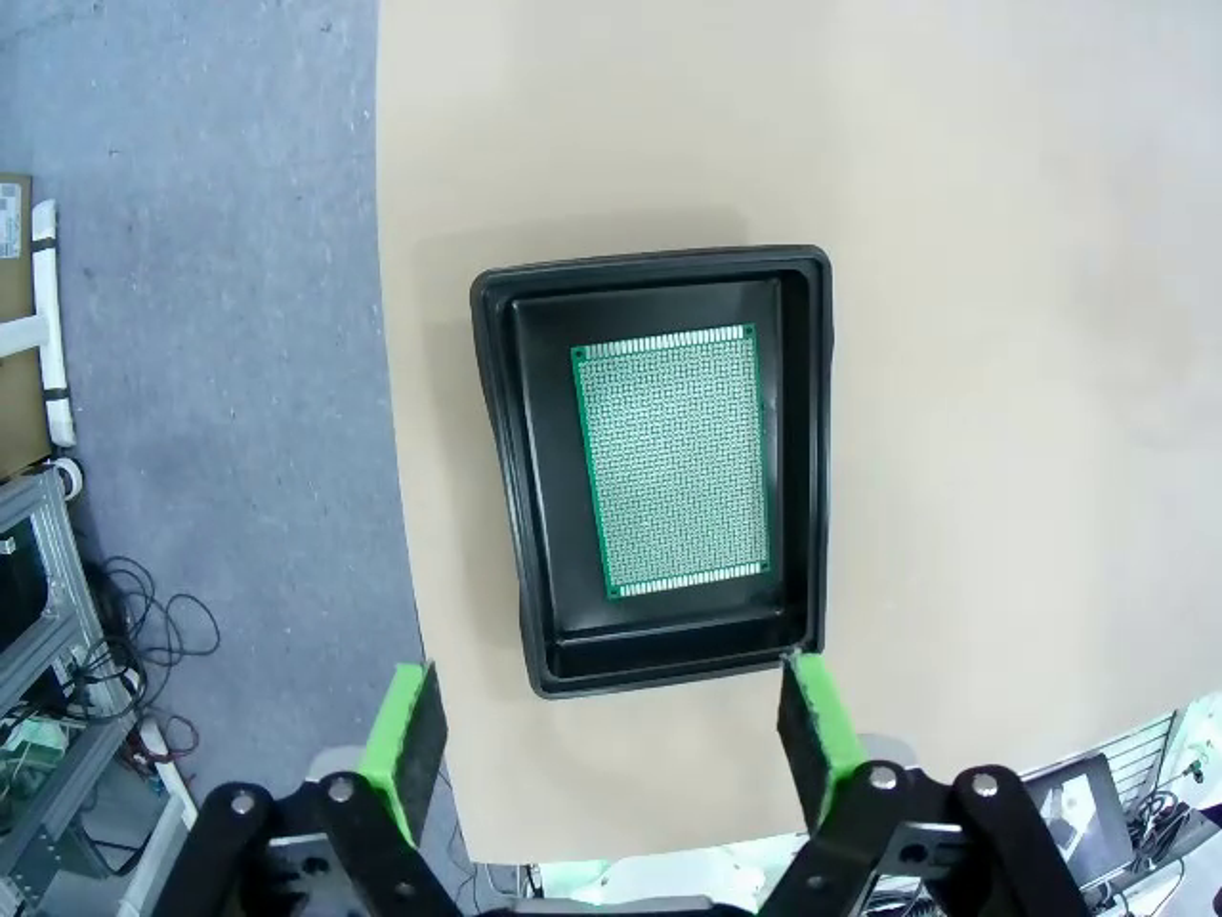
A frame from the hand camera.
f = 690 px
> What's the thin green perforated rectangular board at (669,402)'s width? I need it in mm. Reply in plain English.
Measured across, the thin green perforated rectangular board at (669,402) comes to 79 mm.
